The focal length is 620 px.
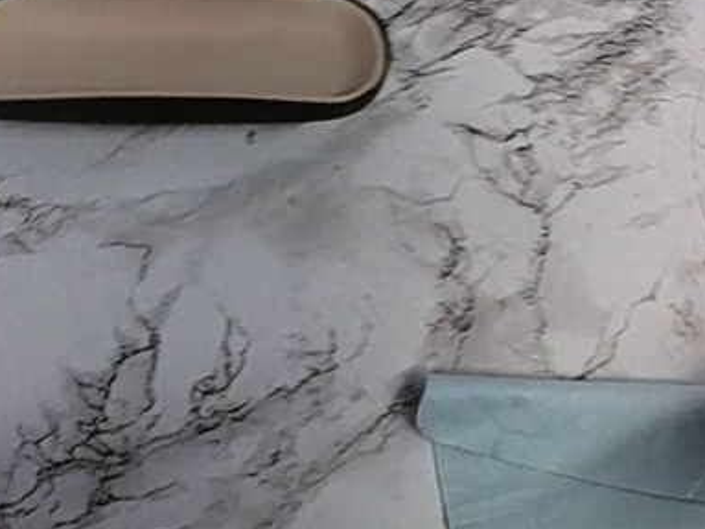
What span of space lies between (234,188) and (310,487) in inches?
3.83

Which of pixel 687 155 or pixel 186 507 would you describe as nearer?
pixel 186 507

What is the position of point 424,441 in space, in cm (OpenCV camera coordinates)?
(2.1, 5.4, 18.5)

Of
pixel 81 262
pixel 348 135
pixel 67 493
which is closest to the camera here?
pixel 67 493

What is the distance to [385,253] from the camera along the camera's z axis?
202mm

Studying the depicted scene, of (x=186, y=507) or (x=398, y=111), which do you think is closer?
(x=186, y=507)

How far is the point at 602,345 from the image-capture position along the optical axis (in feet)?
0.661

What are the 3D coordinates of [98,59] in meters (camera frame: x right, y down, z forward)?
(-0.092, -0.071, 0.202)

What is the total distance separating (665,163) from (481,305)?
0.345 feet

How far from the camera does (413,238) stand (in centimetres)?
20.5

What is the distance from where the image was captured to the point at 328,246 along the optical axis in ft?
0.657

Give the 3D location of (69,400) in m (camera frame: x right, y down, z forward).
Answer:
(-0.087, 0.041, 0.175)

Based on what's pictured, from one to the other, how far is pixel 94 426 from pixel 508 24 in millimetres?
216

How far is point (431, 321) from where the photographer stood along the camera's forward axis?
0.197m

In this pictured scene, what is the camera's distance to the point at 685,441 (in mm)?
193

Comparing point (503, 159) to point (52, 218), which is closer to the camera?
point (52, 218)

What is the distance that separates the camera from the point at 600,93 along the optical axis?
236 mm

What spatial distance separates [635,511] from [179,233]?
17.8 centimetres

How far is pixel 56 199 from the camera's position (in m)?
0.193

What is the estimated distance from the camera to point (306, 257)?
0.198 m

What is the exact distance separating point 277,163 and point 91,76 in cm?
7.4

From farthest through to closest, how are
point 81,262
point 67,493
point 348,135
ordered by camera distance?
point 348,135 > point 81,262 > point 67,493

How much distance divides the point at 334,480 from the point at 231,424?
0.113 feet
